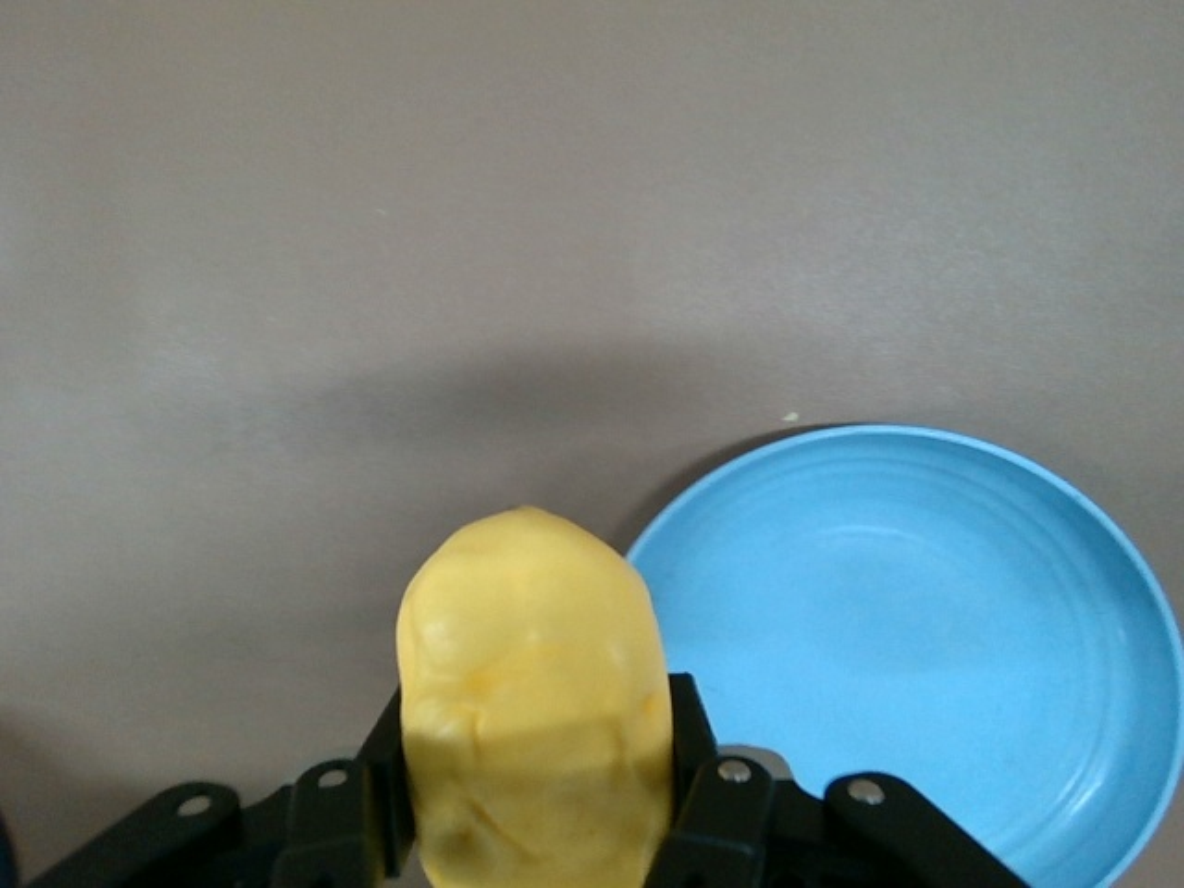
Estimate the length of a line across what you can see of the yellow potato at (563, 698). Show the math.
Physical size ~ 4.7 cm
Edge pixels: (403, 709), (667, 691)
Size in pixels = sqrt((667 - 403)**2 + (709 - 691)**2) = 265 px
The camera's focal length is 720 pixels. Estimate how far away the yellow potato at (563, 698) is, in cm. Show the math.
Depth = focal length * physical size / size in pixels = 720 * 4.7 / 265 = 12.8 cm
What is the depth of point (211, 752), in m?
0.325
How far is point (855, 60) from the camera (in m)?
0.242
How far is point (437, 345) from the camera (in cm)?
28.0
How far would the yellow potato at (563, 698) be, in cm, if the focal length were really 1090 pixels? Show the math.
Depth = focal length * physical size / size in pixels = 1090 * 4.7 / 265 = 19.3 cm
